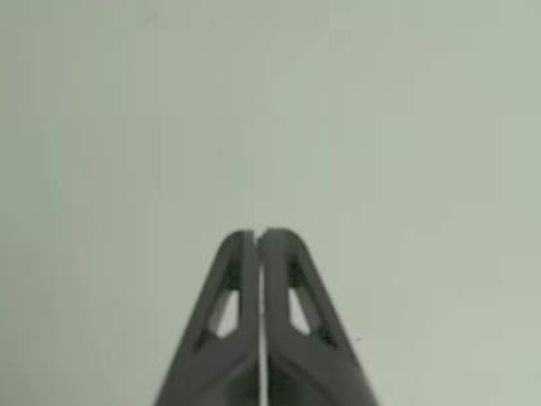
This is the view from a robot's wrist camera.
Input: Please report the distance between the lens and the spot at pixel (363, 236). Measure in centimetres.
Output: 72.0
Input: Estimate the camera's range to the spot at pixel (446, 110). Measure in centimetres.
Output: 62.8
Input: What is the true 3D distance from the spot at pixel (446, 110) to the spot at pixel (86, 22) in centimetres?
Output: 34.6
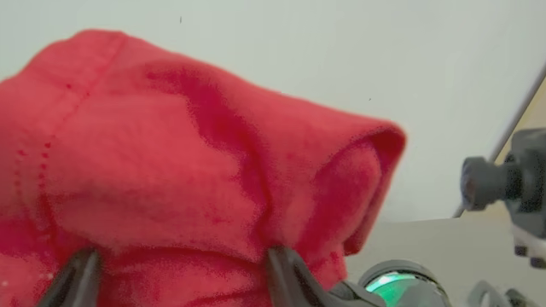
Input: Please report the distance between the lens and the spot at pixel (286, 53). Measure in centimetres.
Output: 81.7
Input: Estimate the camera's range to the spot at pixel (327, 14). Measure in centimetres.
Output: 84.3
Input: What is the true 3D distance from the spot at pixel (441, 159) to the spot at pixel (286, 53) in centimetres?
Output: 81.5
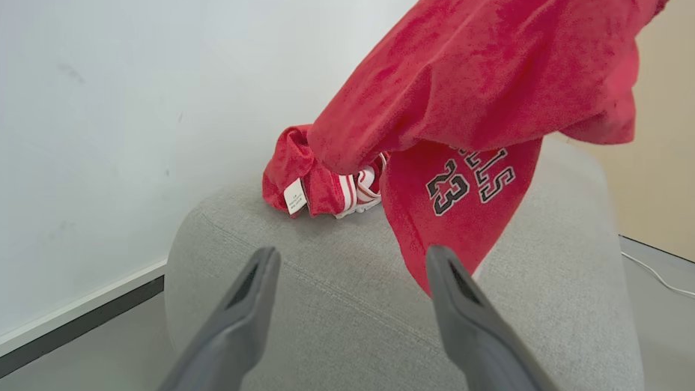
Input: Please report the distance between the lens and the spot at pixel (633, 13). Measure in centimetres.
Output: 14.1
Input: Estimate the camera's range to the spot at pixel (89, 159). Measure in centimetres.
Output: 51.3
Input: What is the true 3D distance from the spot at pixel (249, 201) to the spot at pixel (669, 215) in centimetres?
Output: 145.1
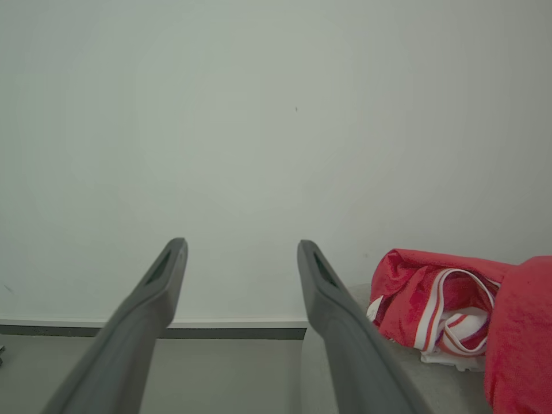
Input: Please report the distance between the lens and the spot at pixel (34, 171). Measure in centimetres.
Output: 58.3
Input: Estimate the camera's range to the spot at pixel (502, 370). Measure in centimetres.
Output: 23.7
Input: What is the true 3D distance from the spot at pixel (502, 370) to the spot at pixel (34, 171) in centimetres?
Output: 84.6
